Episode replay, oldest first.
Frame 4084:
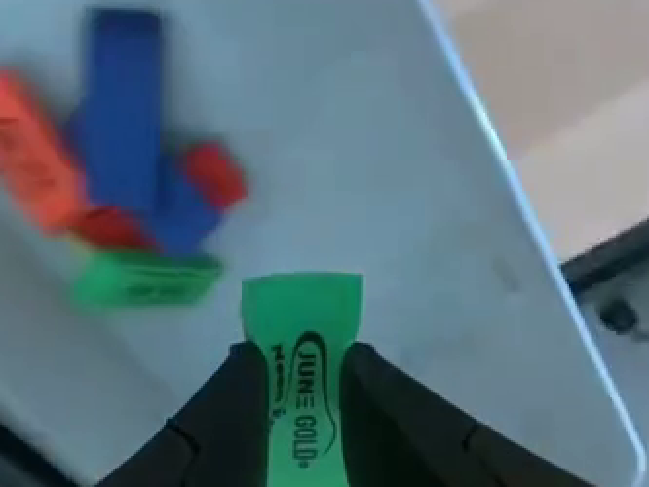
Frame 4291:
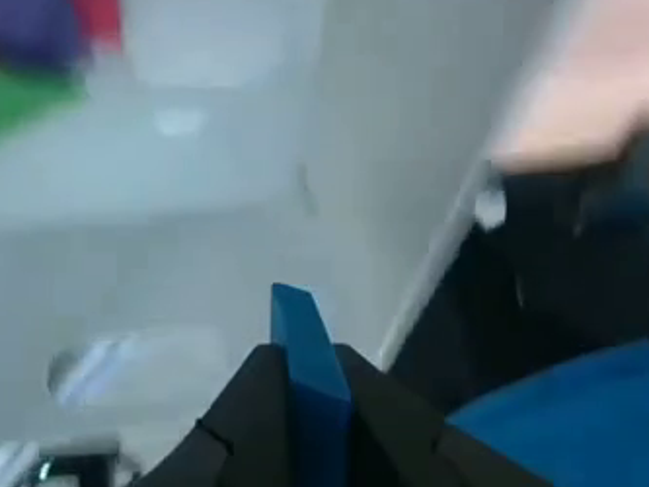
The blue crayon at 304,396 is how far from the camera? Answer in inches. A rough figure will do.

3 in.

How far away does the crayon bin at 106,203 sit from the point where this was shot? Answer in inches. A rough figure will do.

8 in.

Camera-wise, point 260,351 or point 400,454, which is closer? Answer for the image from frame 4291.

Point 400,454.

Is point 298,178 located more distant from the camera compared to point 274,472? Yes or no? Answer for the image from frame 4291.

Yes.

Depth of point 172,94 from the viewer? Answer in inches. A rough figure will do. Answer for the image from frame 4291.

7 in.

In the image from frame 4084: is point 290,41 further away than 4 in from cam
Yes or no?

Yes.

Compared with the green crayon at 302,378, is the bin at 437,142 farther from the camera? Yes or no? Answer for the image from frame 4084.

Yes.

